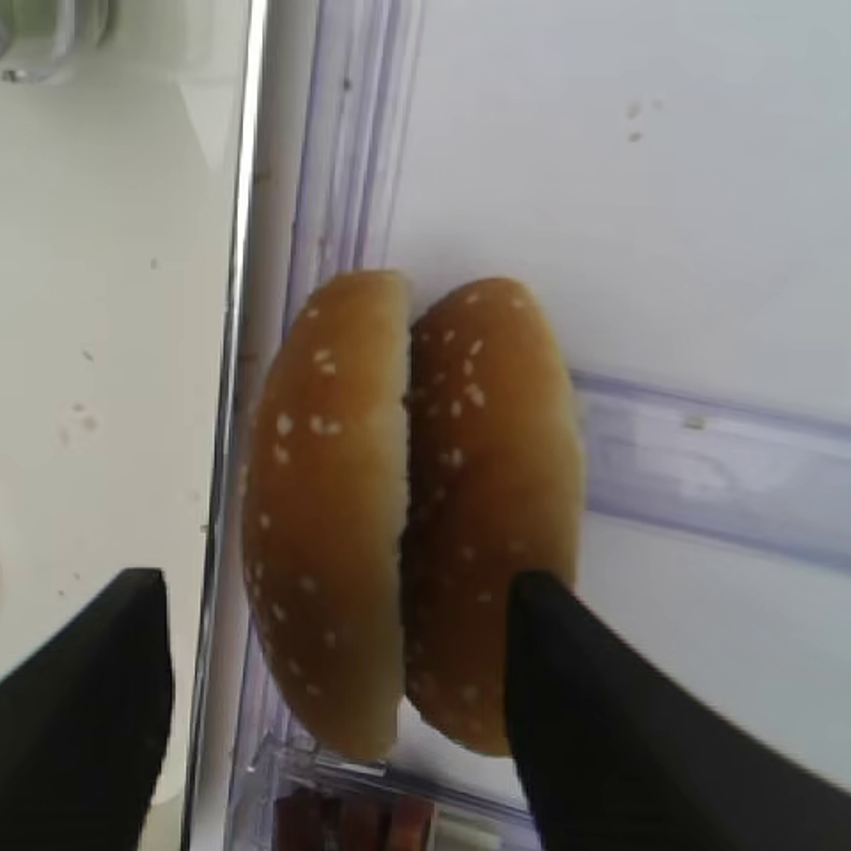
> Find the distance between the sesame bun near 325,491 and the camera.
Looks like 4.9 in.
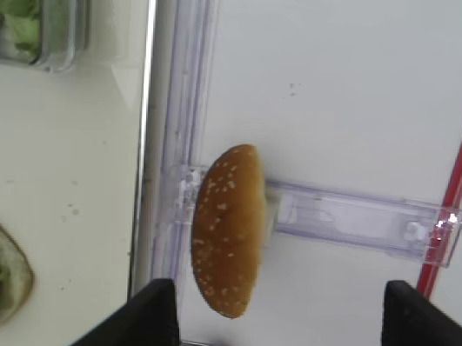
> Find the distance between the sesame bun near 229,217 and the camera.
Looks like 7.4 in.
